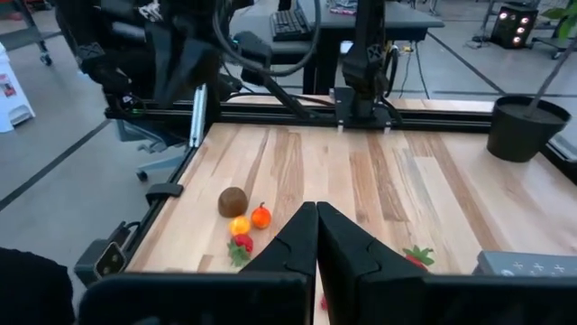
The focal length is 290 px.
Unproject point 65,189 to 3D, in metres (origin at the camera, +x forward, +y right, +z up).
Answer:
(1.789, -1.378, -0.155)

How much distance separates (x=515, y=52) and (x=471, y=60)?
2.754ft

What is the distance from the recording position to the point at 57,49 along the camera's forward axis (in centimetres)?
418.6

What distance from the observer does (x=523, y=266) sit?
24.0cm

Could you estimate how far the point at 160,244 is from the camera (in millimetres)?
427

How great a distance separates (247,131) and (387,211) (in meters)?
0.368

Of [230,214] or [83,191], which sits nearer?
[230,214]

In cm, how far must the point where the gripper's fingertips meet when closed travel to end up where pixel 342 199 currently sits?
40.3

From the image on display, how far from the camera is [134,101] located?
29.19 inches

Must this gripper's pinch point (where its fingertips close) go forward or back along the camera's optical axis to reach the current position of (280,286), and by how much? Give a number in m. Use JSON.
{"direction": "back", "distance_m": 0.075}

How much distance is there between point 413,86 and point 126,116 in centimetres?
298.4

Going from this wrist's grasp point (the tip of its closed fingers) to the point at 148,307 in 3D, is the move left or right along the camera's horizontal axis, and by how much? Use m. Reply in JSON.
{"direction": "left", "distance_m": 0.028}

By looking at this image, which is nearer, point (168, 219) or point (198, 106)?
point (168, 219)

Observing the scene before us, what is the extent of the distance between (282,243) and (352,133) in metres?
0.632

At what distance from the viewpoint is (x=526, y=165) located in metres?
0.576

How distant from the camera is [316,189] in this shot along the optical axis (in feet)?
1.716

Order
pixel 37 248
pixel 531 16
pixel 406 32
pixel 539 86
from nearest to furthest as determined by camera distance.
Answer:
pixel 406 32 → pixel 37 248 → pixel 539 86 → pixel 531 16

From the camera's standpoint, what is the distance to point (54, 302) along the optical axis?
0.358m

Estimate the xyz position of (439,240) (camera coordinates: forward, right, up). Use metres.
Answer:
(0.431, 0.223, -0.113)

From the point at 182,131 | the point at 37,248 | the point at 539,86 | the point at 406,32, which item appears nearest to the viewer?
the point at 182,131

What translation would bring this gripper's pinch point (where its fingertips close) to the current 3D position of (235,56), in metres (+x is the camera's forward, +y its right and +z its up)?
(0.203, -0.067, 0.133)

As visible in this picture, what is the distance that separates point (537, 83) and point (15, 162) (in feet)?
15.617

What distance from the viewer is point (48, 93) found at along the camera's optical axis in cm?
297.6

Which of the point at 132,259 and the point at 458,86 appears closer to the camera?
the point at 132,259

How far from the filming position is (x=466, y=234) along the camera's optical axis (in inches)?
17.33

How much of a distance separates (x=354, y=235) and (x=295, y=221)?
1.8 centimetres

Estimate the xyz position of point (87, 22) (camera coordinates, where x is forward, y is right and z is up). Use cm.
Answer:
(68.5, -47.7, 33.4)
